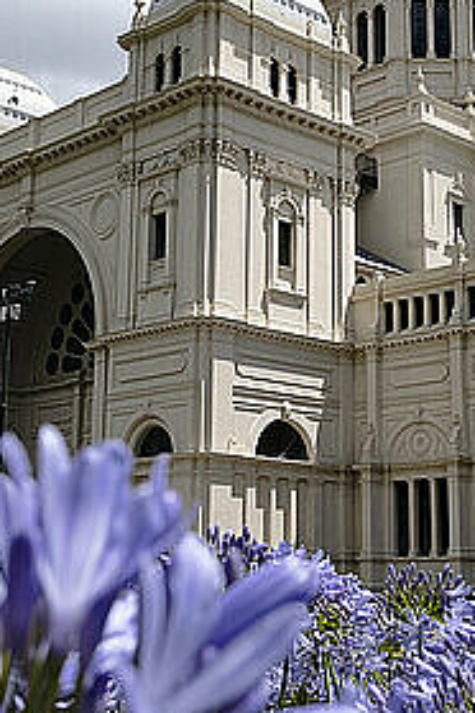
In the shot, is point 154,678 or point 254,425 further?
point 254,425

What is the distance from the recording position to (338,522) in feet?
115

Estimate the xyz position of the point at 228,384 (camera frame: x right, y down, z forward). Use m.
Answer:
(-0.23, 0.72, 32.63)

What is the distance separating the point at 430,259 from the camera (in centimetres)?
4035

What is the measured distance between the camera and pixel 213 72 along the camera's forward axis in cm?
3368

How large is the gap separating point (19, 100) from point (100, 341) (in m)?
17.2

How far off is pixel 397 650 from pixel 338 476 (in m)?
27.8

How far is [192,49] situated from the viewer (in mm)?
34448

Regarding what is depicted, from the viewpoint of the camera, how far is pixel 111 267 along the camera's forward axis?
36.5 metres

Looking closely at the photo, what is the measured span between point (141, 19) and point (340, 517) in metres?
16.0

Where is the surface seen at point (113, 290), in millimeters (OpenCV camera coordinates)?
(-3683, -1992, 36266)

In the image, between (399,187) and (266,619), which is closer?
(266,619)

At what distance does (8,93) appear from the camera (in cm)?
4852

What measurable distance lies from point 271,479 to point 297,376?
3.07m

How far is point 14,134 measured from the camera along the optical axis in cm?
4201

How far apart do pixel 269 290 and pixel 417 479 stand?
666cm

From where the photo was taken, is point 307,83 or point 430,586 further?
point 307,83

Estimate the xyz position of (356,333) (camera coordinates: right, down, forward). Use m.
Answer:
(3.55, -0.70, 36.45)

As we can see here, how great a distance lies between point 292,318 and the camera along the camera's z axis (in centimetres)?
3493

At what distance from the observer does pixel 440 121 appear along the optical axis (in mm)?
41408

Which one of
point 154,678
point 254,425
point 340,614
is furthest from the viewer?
point 254,425

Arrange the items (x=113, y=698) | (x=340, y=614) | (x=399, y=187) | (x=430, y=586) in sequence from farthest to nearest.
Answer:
(x=399, y=187), (x=430, y=586), (x=340, y=614), (x=113, y=698)

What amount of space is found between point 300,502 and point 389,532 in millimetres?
2692
